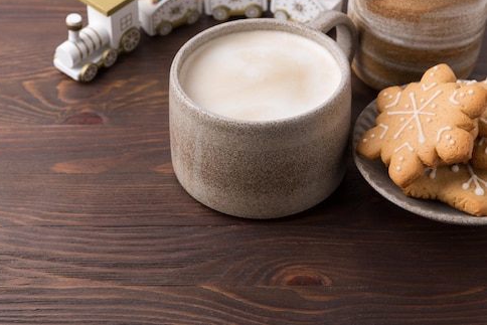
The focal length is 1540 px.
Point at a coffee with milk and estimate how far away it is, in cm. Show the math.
Pixel: (261, 74)
Opposite edges: (180, 76), (339, 72)
Apparent span = √((339 - 180)² + (76 - 72)²) = 159 px
True span ≈ 8.5 cm
Distance from the camera = focal length · true span / apparent span = 1540 · 8.5 / 159 = 82.3 cm
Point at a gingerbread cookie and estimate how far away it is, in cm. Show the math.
Pixel: (425, 125)
Opposite edges: (369, 158), (480, 86)
Apparent span = √((480 - 369)² + (158 - 86)²) = 132 px
True span ≈ 6.8 cm
Distance from the camera = focal length · true span / apparent span = 1540 · 6.8 / 132 = 79.3 cm
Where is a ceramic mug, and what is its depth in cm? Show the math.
Pixel: (266, 144)
Opposite edges: (215, 208), (326, 11)
Apparent span = √((326 - 215)² + (208 - 11)²) = 226 px
True span ≈ 11.8 cm
Distance from the camera = focal length · true span / apparent span = 1540 · 11.8 / 226 = 80.4 cm
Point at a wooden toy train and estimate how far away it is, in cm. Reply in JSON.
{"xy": [183, 5], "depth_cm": 93.4}
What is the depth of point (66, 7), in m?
0.963
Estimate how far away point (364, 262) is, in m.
0.797
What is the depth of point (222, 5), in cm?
94.1
